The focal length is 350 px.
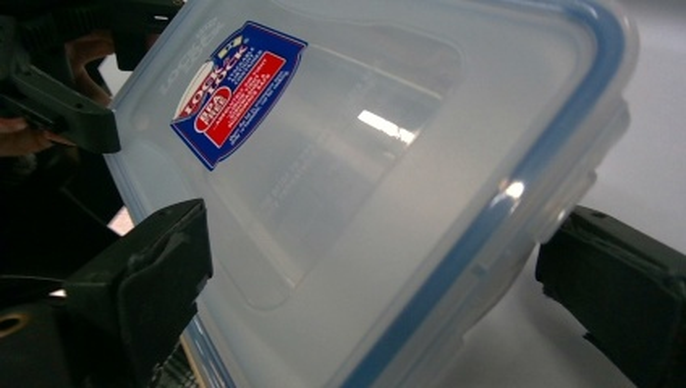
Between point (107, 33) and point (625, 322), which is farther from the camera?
point (107, 33)

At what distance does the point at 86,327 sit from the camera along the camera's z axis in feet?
0.192

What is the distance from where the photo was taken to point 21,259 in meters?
0.346

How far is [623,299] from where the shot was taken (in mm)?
67

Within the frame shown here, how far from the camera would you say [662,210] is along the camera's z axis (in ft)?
0.358

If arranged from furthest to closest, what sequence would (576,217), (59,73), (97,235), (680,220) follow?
(97,235) → (59,73) → (680,220) → (576,217)

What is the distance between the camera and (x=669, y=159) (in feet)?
0.371

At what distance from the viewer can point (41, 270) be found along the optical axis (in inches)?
14.26

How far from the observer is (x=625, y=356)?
0.067 m

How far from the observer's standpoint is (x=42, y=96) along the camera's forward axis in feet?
0.486

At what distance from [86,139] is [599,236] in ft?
0.612

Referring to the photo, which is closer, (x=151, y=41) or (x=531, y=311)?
(x=531, y=311)

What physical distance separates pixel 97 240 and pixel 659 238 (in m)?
0.480

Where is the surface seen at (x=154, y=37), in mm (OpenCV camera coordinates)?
(-115, -95, 214)

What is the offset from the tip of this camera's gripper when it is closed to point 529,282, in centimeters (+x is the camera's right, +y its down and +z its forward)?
(5.6, 2.4, 0.8)

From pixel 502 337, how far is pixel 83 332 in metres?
0.117

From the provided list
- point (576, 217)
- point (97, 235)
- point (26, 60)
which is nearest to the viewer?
point (576, 217)

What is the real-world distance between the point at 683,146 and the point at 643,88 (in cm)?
2.5

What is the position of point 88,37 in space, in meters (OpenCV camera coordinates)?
(-0.152, -0.093, 0.209)

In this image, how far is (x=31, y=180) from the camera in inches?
12.55

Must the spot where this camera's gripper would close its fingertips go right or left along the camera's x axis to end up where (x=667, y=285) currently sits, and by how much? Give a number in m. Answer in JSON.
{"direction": "right", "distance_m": 0.047}

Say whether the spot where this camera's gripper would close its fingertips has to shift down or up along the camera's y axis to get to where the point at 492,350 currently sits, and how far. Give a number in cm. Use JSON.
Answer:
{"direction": "down", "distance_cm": 4.7}

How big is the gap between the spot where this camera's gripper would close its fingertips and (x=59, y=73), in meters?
0.195

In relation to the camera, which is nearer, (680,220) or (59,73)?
(680,220)

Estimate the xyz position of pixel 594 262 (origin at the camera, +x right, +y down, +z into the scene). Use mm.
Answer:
(52, 14, 71)

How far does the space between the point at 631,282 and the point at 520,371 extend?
0.207ft

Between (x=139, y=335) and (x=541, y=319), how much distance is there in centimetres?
11.5
